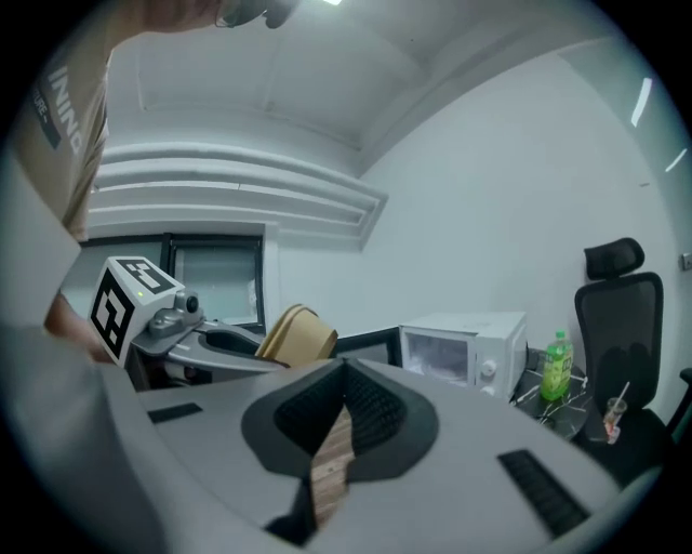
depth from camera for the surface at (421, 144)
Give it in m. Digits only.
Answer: 1.09
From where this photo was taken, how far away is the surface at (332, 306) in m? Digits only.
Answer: 1.54
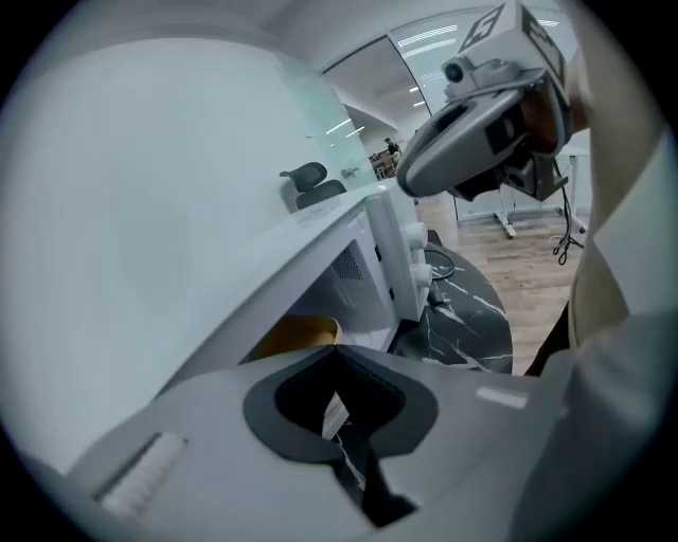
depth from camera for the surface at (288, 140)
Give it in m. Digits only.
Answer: 0.89
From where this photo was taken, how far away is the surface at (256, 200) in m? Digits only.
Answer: 0.74
